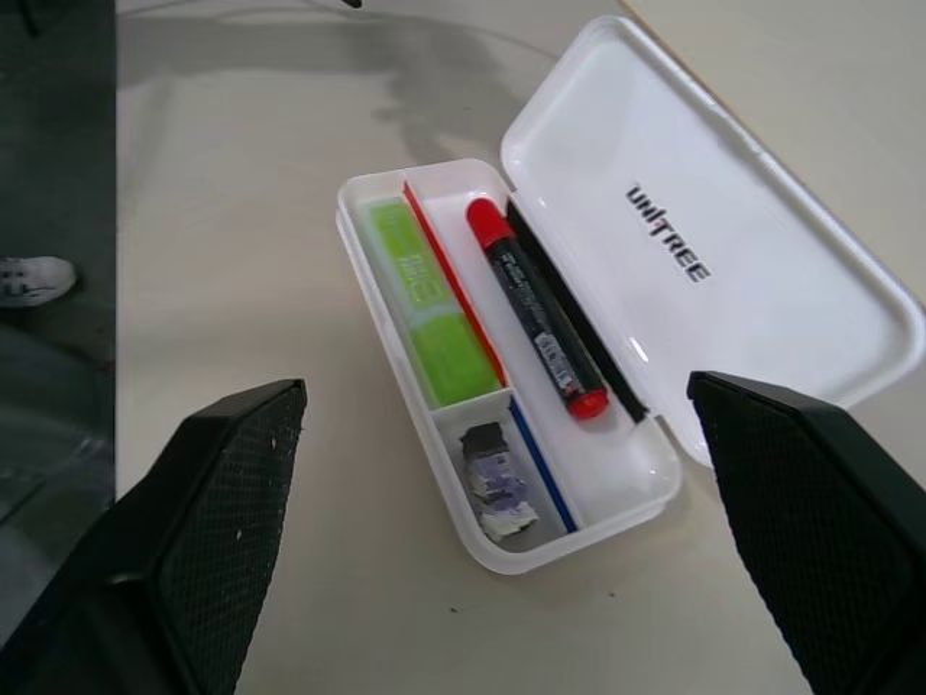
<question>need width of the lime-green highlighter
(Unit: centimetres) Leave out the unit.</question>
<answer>2.9</answer>
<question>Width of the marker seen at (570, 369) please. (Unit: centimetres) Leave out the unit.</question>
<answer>1.9</answer>
